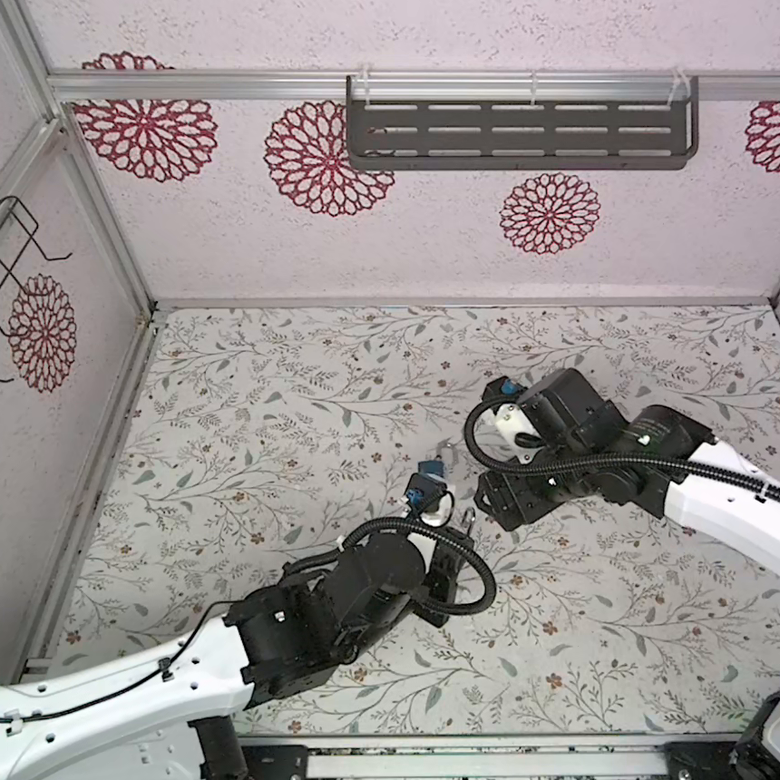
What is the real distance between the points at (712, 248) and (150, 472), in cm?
101.5
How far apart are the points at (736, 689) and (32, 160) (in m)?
1.12
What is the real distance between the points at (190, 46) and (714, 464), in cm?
84.7
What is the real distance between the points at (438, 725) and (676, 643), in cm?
31.5
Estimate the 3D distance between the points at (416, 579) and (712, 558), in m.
0.55
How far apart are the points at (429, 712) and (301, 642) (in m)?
0.34
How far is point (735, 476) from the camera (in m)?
0.51
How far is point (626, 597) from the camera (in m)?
0.90
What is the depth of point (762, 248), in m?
1.20
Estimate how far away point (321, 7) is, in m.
0.88
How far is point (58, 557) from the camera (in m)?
0.98
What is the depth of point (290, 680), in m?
0.53
